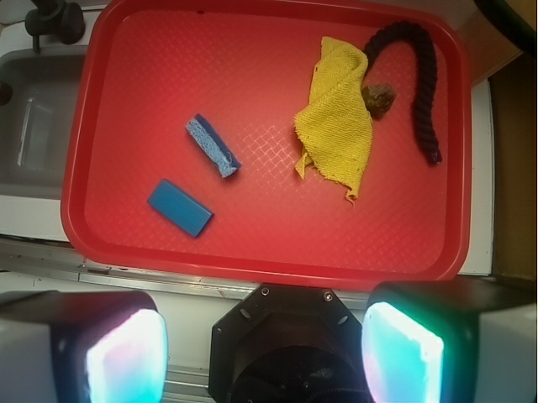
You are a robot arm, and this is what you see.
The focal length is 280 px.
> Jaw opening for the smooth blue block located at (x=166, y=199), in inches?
About 1.2 in across.
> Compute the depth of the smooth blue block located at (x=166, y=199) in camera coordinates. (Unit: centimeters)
About 26.4 cm from the camera.
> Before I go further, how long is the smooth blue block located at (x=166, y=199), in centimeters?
It's about 5.9 cm long.
